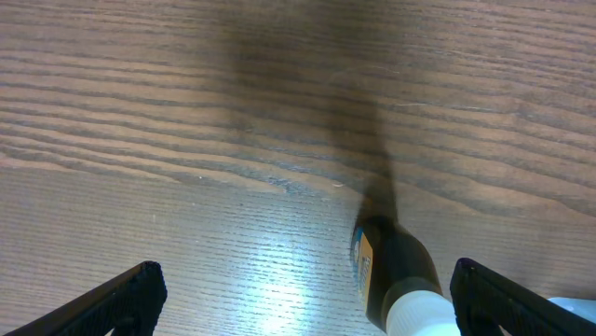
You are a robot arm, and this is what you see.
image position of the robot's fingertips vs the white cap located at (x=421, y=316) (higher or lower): Higher.
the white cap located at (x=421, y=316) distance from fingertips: 5.0 cm.
